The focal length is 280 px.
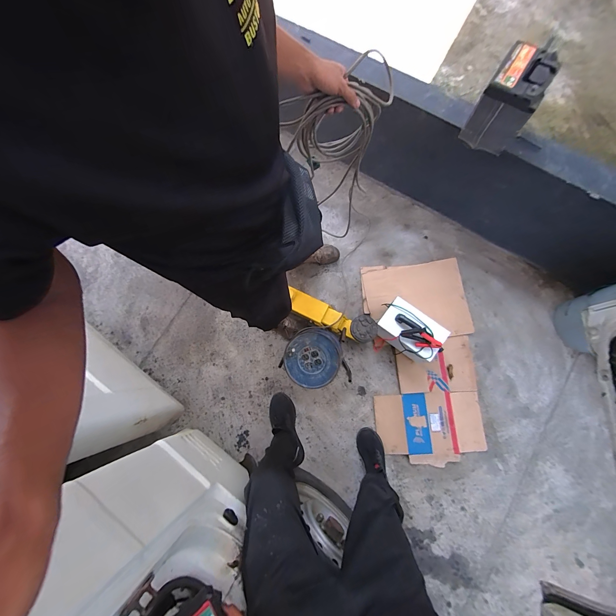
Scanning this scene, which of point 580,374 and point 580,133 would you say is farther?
point 580,133

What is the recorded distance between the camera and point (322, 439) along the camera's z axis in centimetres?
133.6

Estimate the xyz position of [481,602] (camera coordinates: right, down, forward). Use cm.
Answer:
(75.1, 127.7, 119.1)

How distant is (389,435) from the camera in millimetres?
1318

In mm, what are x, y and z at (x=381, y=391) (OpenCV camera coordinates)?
(369, 418, 1375)

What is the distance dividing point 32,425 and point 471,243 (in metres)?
1.81

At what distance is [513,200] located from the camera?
1.24m

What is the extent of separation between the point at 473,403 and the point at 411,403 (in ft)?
0.99

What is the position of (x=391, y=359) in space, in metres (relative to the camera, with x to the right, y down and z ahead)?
(0.424, 0.259, 1.395)

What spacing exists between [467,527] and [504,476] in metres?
0.29

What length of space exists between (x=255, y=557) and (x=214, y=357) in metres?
1.02

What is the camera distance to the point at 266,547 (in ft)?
1.78

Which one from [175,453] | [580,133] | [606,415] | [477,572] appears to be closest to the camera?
[175,453]

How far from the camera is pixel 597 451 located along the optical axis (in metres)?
1.32

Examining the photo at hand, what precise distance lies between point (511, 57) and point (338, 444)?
1638 mm

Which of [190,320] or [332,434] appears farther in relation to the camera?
[190,320]

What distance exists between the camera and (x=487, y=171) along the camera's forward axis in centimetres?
110.8

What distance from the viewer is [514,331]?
144.7 cm

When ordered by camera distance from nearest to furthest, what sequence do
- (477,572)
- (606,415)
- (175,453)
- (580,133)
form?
(175,453), (477,572), (606,415), (580,133)

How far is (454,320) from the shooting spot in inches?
56.08

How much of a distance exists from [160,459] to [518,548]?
158.9 cm

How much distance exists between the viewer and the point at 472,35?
1839 millimetres
